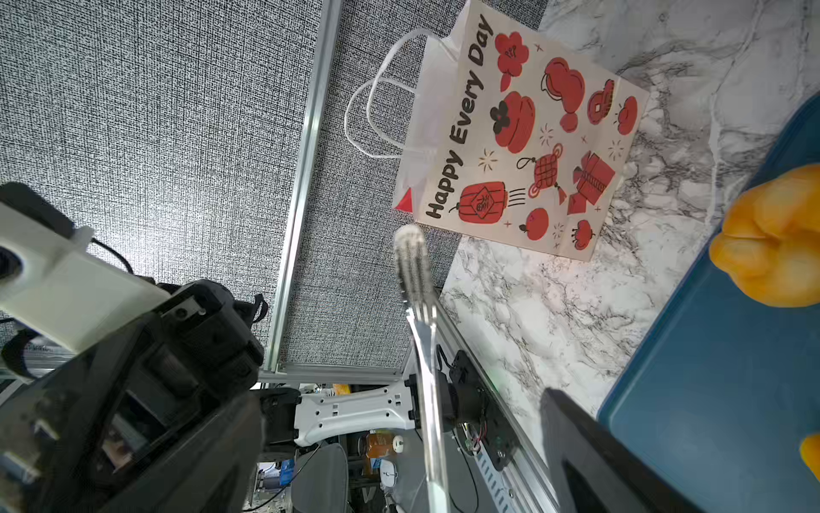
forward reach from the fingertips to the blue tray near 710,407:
0.114 meters
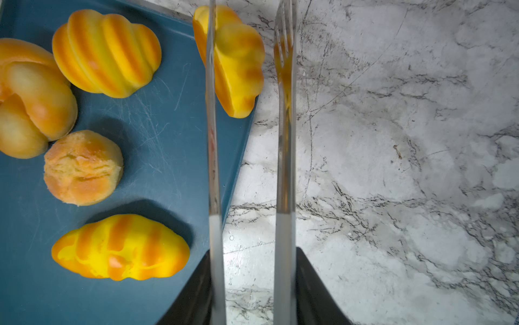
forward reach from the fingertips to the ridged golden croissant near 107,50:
0.113 meters
